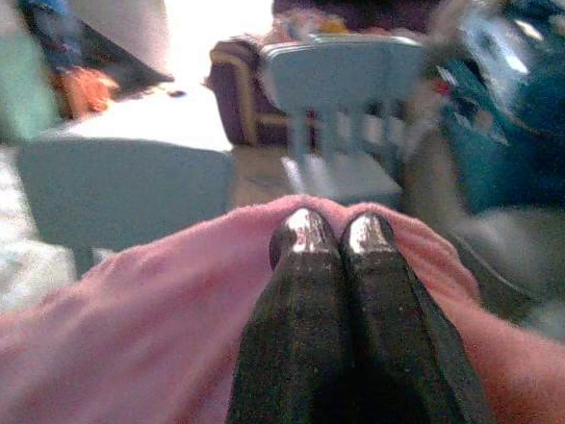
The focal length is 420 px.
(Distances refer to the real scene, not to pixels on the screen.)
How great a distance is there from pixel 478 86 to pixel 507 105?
23.6cm

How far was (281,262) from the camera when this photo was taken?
77 millimetres

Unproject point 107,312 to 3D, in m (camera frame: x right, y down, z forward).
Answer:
(-0.043, 0.025, 0.108)

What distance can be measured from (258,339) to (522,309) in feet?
1.696

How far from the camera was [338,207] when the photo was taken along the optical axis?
4.31 inches

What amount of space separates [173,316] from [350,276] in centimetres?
5.0

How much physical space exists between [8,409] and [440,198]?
90.2cm

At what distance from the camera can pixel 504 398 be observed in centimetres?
7.4

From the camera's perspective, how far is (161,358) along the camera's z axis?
99 millimetres

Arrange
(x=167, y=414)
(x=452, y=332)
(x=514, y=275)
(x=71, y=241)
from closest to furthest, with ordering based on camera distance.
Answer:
1. (x=452, y=332)
2. (x=167, y=414)
3. (x=514, y=275)
4. (x=71, y=241)

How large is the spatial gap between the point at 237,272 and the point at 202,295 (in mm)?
10

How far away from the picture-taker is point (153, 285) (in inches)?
4.33

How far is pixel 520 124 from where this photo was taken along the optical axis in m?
0.635

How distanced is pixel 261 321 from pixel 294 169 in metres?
1.317

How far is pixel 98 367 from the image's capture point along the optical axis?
0.328ft

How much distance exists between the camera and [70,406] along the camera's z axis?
96 millimetres

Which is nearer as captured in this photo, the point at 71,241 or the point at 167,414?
the point at 167,414

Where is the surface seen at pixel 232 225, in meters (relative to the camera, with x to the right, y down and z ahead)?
(-0.013, 0.003, 0.114)

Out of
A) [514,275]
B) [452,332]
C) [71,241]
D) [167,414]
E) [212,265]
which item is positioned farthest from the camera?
[71,241]

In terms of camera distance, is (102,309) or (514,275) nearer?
(102,309)

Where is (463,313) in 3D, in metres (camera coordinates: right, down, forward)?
(0.041, 0.023, 0.094)

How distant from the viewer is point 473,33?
98.3 centimetres

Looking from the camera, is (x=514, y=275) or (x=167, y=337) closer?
(x=167, y=337)
